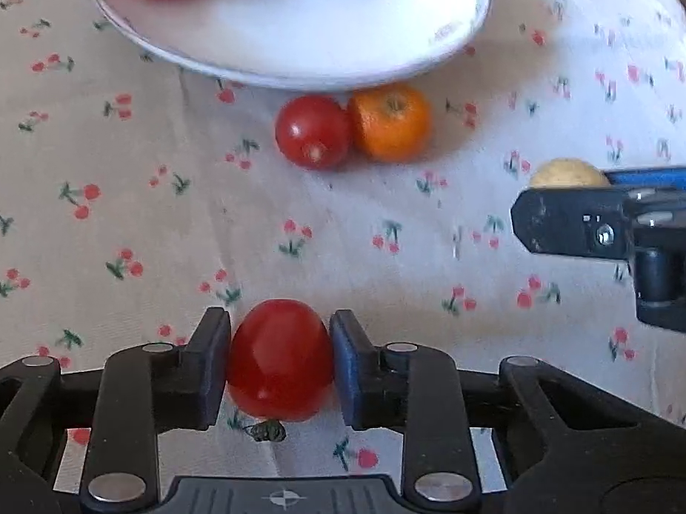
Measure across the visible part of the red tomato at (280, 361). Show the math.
Physical size ~ 3.3 cm
Edge pixels: (280, 299), (280, 421)
Size in the image = 421 - 299 = 122 px
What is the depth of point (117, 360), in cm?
9.9
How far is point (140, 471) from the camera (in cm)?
6.4
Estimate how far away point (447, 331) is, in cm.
18.2
